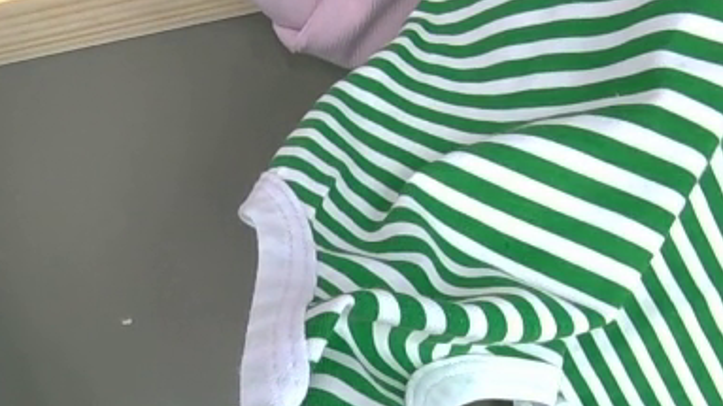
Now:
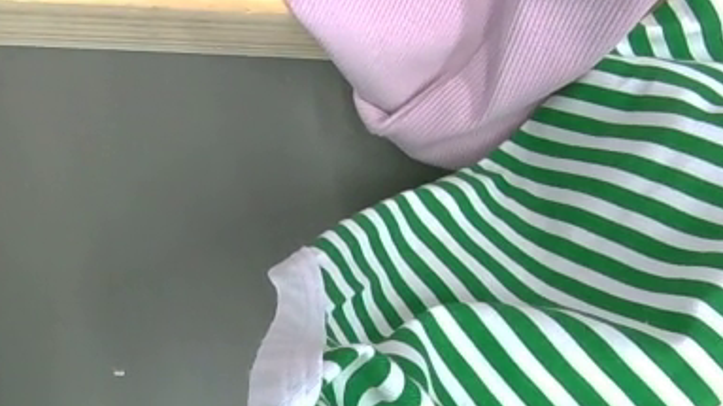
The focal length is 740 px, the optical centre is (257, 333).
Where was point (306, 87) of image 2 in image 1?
[241, 40]
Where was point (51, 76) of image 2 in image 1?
[28, 83]
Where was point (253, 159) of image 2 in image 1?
[207, 111]
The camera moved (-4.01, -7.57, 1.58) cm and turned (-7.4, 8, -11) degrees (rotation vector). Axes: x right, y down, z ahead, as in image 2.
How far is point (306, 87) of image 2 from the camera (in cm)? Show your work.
Same point in image 1: (241, 40)
Lens distortion: small
Corrected for the turn = (241, 40) rotated by (7.4, -8, 11) degrees = (203, -87)
Shift in y = -87 - 87 = -174 px
Pixels from centre = -87 - 333 = -420 px
Depth = (focal length * move down - pixels from centre * move ahead) / shift = (740 * (-7.57) - (-420) * 1.58) / (-174) = (-5601.8 - (-663.6)) / (-174) = -4938.2 / (-174) = 28.4 cm
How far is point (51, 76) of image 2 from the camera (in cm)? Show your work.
Same point in image 1: (28, 83)
Lens distortion: small
Corrected for the turn = (28, 83) rotated by (7.4, -8, 11) degrees = (-39, -101)
Shift in y = -101 - 76 = -177 px
Pixels from centre = -101 - 333 = -434 px
Depth = (focal length * move down - pixels from centre * move ahead) / shift = (740 * (-7.57) - (-434) * 1.58) / (-177) = (-5601.8 - (-685.72)) / (-177) = -4916.08 / (-177) = 27.8 cm
